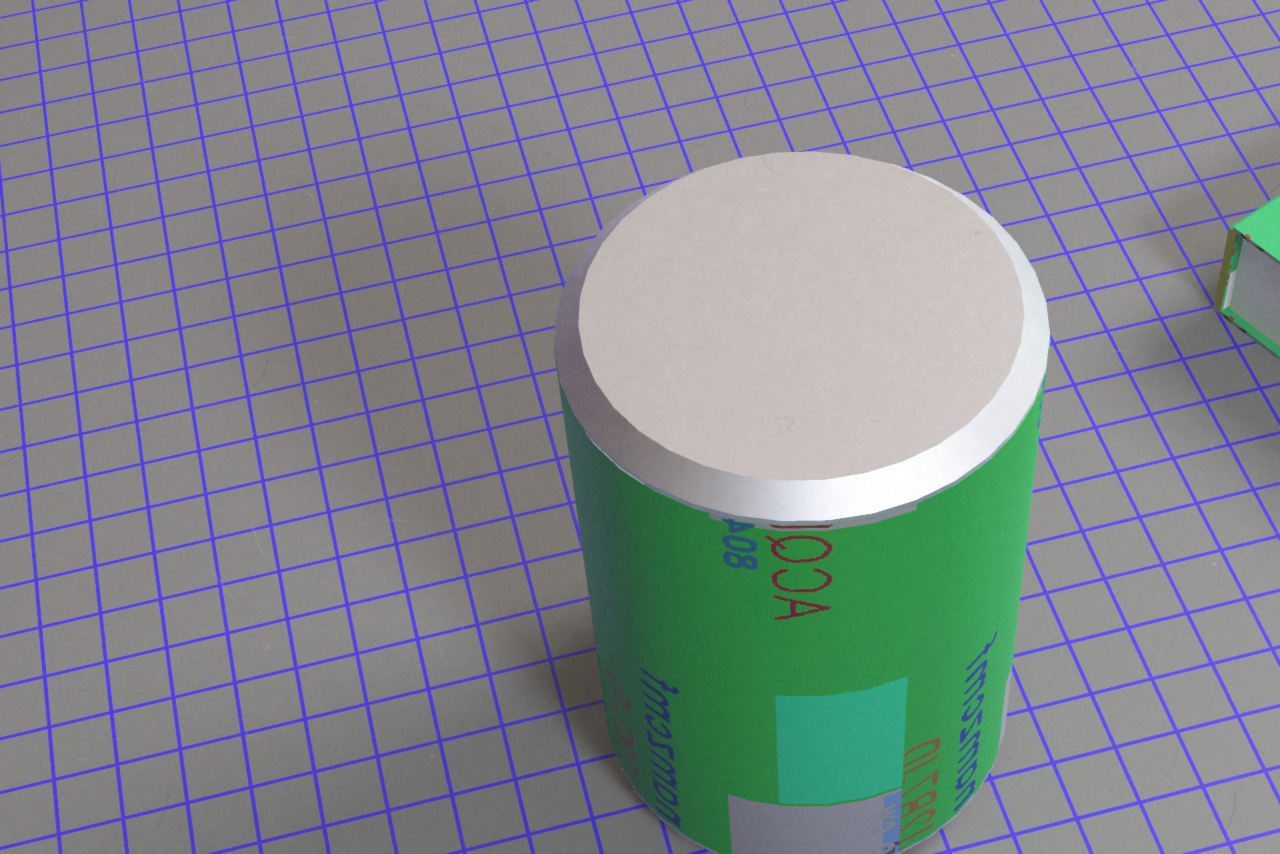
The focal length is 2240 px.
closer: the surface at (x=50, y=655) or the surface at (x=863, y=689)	the surface at (x=863, y=689)
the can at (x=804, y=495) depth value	0.31 meters
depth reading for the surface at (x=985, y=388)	0.32 meters
